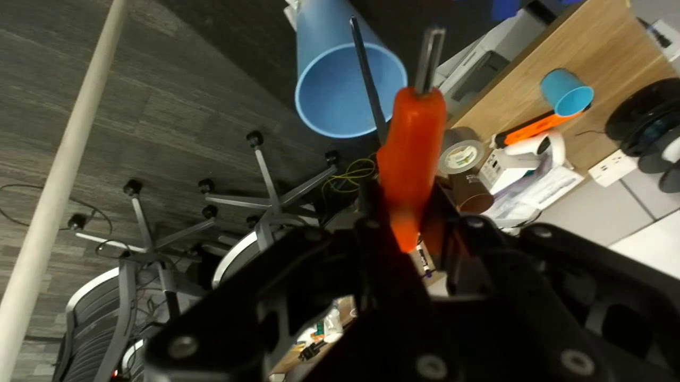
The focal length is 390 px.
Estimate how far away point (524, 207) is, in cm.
110.0
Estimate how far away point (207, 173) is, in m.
1.845
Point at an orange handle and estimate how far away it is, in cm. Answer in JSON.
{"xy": [405, 195], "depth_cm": 15.2}
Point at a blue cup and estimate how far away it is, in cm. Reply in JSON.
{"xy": [331, 98], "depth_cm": 35.2}
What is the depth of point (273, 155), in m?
1.829
